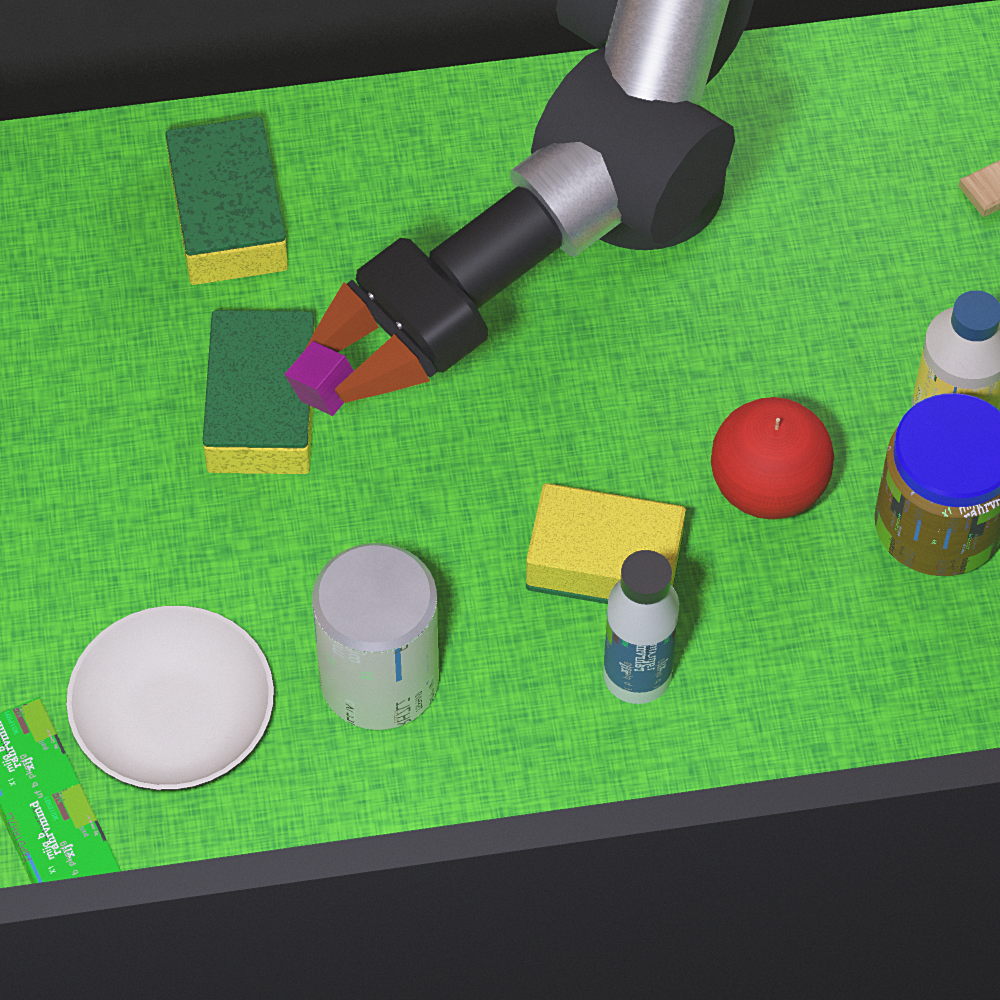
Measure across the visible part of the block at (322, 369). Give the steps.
Physical span ≈ 3.6 cm
Endpoints: (307, 403), (332, 350)
Span in the image = √((332 − 307)² + (403 − 350)²) = 59 px
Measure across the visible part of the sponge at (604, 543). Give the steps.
Physical span ≈ 6.8 cm
Endpoints: (595, 601), (613, 494)
Span in the image = √((613 − 595)² + (601 − 494)²) = 109 px
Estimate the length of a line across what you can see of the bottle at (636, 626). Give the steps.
Physical span ≈ 4.2 cm
Endpoints: (606, 624), (676, 629)
Span in the image = √((676 − 606)² + (629 − 624)²) = 70 px
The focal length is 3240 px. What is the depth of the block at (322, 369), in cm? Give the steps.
Depth = focal length × physical span / span in the image = 3240 × 3.6 / 59 = 197.7 cm
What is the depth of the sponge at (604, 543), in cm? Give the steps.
Depth = focal length × physical span / span in the image = 3240 × 6.8 / 109 = 202.1 cm
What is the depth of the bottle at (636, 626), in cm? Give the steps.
Depth = focal length × physical span / span in the image = 3240 × 4.2 / 70 = 194.4 cm
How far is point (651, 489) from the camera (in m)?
2.084
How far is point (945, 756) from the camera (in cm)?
171.7
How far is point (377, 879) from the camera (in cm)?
169.2
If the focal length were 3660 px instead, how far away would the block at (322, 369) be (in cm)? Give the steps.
Depth = focal length × physical span / span in the image = 3660 × 3.6 / 59 = 223.3 cm
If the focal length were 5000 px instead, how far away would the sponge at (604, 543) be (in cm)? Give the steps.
Depth = focal length × physical span / span in the image = 5000 × 6.8 / 109 = 311.9 cm
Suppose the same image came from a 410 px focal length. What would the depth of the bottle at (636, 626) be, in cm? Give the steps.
Depth = focal length × physical span / span in the image = 410 × 4.2 / 70 = 24.6 cm
